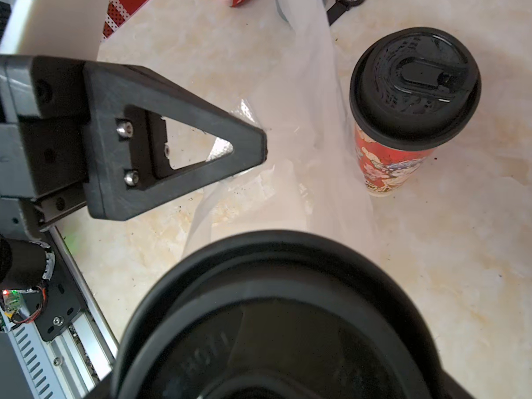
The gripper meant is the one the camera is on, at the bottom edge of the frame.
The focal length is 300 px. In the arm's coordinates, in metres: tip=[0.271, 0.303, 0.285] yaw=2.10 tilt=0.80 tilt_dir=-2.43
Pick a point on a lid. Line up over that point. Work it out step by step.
Lid: pixel (416, 74)
Where the gripper would land: (313, 336)
Error right in the image ~ 0.086 m
Error up in the image ~ 0.169 m
Image right, in the arm's axes = (cos(yaw), sin(yaw)) = (cos(2.10), sin(2.10)) = (-0.505, 0.863)
Image up, in the arm's axes = (-sin(yaw), cos(yaw)) = (-0.863, -0.505)
Move = error right * image right + error up * image up = 0.086 * (-0.505, 0.863) + 0.169 * (-0.863, -0.505) = (-0.189, -0.011) m
Goal = tip + move = (0.271, 0.303) + (-0.189, -0.011) = (0.082, 0.292) m
Distance to move = sqrt((-0.189)**2 + (-0.011)**2) = 0.189 m
Lined up already (within 0.02 m)? 0.189 >= 0.02, so no
